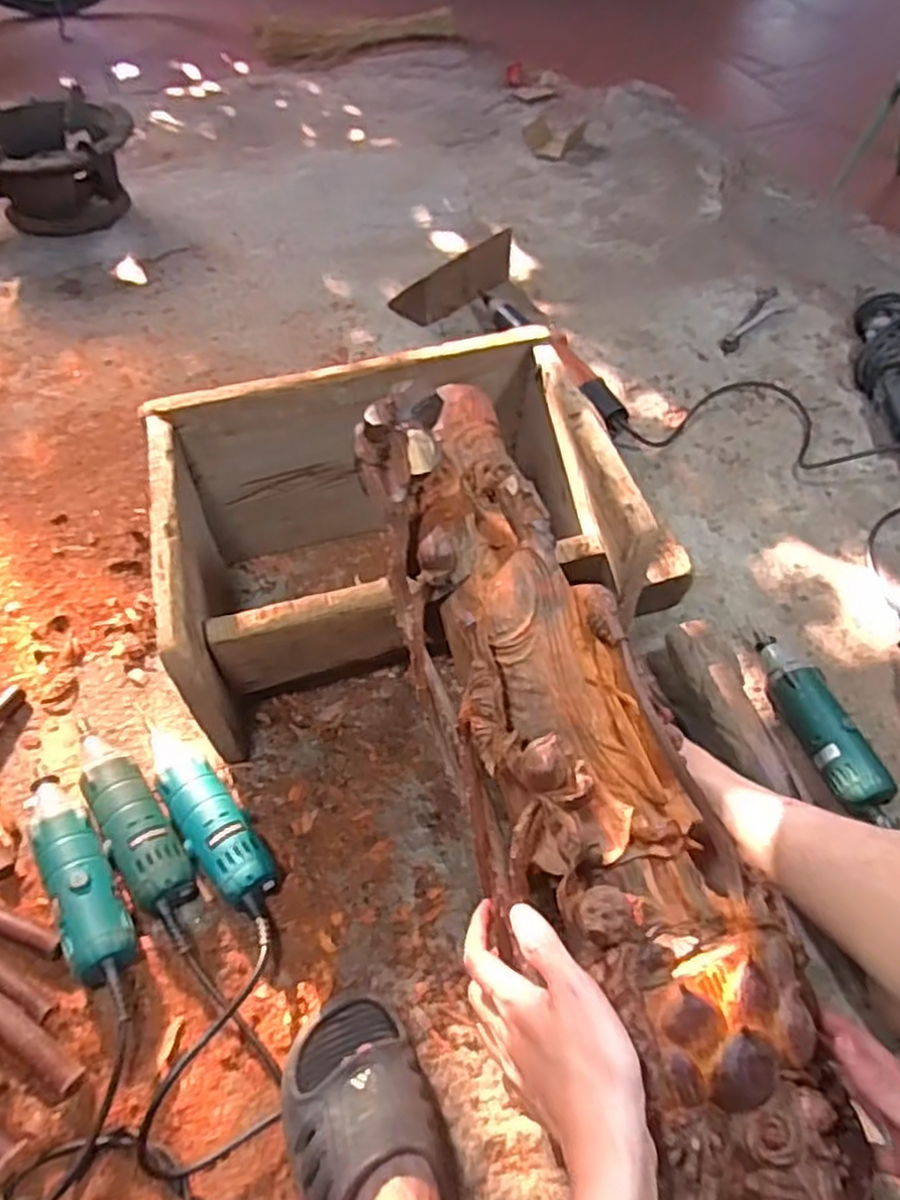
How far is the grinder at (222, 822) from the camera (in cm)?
68.2
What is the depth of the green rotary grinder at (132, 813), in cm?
68.0
